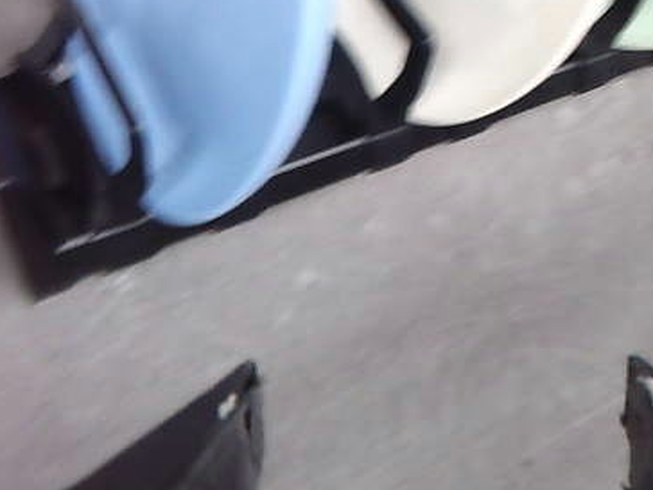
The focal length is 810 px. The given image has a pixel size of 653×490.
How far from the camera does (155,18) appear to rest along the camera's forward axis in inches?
15.30

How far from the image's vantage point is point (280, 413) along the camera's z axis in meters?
0.347

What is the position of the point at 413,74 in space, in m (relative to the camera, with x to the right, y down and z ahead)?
(0.041, -0.082, 0.387)

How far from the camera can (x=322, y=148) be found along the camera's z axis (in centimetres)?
39.7

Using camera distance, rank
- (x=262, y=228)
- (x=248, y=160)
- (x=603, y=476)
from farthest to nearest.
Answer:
1. (x=262, y=228)
2. (x=603, y=476)
3. (x=248, y=160)

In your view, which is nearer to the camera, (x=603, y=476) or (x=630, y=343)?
(x=603, y=476)

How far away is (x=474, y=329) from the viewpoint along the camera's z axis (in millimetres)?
370

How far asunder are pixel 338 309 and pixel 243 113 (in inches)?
3.84

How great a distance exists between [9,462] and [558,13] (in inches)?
11.29

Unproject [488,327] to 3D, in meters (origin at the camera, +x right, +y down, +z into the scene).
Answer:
(0.074, 0.038, 0.371)

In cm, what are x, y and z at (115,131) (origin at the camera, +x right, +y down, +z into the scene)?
(-9.5, -5.2, 38.8)

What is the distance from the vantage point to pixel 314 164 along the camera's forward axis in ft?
1.292

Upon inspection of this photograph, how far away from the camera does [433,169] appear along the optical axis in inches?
16.57

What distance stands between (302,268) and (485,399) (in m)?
0.102

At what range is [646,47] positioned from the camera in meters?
0.435

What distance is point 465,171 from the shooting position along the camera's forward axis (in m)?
0.422

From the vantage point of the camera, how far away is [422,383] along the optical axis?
1.168 feet

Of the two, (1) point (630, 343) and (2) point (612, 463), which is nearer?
(2) point (612, 463)

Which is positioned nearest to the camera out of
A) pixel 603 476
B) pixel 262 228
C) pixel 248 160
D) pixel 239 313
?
pixel 248 160

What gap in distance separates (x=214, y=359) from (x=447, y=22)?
0.648 feet

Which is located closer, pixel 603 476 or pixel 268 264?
pixel 603 476

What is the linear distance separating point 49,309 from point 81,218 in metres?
0.040
